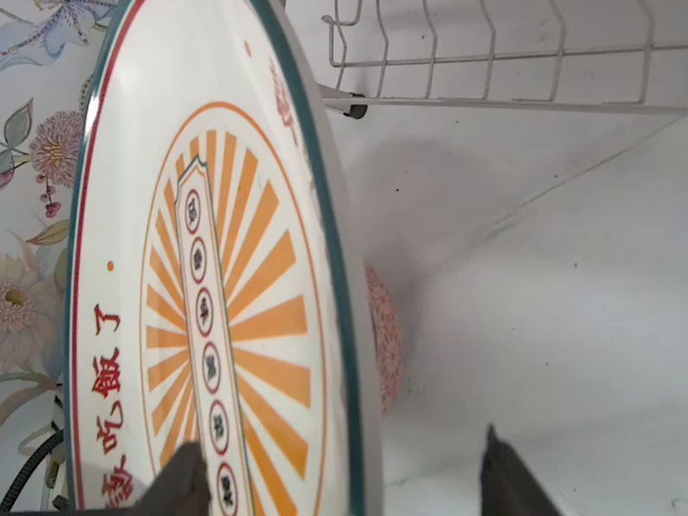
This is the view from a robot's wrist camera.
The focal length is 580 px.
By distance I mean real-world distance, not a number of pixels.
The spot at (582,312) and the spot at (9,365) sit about 0.712m from each other.
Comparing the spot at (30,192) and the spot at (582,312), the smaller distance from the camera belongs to the spot at (582,312).
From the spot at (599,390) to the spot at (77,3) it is 0.729m.
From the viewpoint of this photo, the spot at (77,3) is 0.709m away.
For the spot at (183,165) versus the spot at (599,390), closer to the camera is the spot at (183,165).
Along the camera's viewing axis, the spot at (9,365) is 0.751m out.
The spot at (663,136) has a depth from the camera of 0.246m.
